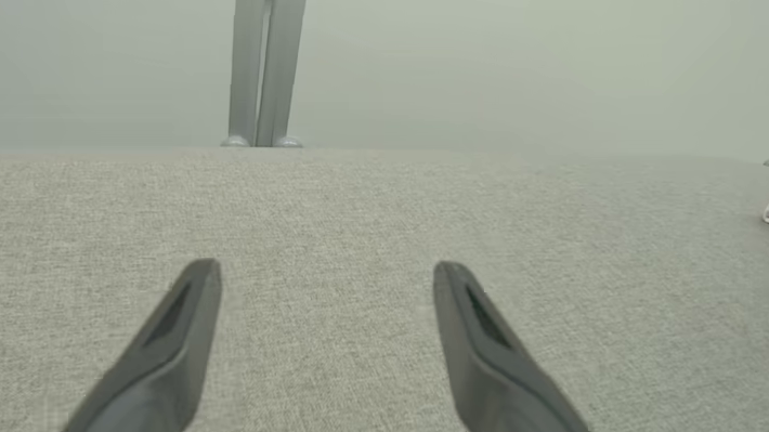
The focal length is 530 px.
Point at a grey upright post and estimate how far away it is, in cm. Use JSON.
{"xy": [282, 10], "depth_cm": 58.5}
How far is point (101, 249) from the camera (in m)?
0.23
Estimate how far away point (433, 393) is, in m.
0.19
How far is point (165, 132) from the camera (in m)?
0.63
